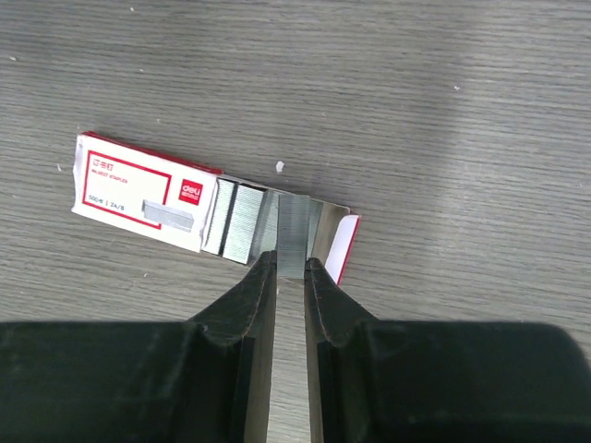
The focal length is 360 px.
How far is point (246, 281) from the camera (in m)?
0.113
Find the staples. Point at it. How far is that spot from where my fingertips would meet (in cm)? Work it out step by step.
Where the fingertips would meet: at (290, 264), depth ≈ 14.9 cm
Staples: at (295, 231), depth ≈ 14.7 cm
Ahead = object depth − fingertip depth = 14.7 − 14.9 = -0.2 cm
Right of the fingertips ≈ 0.2 cm
Down from the fingertips ≈ -1.4 cm
Total distance = √(ahead² + right² + down²) = √((-0.2)² + 0.2² + (-1.4)²) = 1.4 cm
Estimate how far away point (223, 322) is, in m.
0.080
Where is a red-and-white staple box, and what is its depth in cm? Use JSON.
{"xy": [138, 189], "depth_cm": 16.6}
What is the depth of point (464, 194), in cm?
15.7
